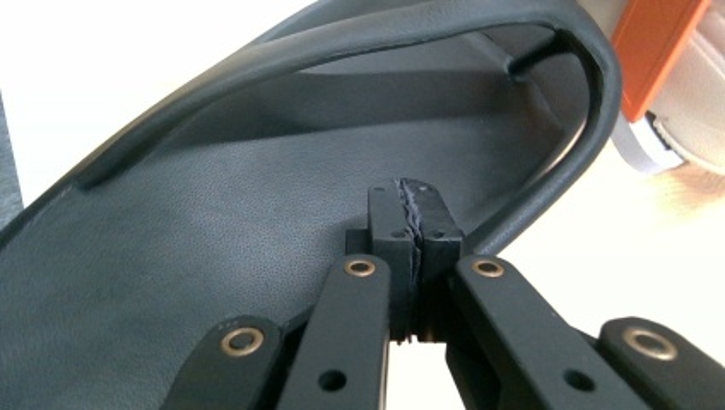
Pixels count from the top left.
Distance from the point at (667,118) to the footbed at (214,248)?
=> approx 24 centimeters
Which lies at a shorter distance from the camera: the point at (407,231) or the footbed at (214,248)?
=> The closer one is the point at (407,231).
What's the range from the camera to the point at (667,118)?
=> Roughly 20 centimeters from the viewpoint.
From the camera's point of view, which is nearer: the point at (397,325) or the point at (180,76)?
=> The point at (397,325) is closest.
